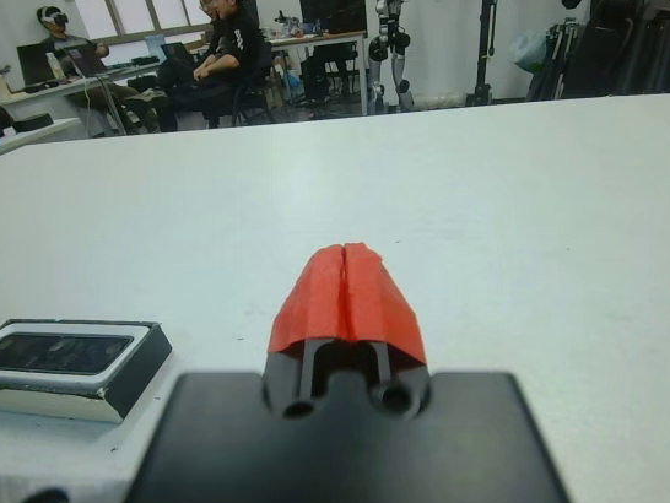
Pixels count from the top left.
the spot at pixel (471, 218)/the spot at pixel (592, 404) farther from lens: The spot at pixel (471, 218).
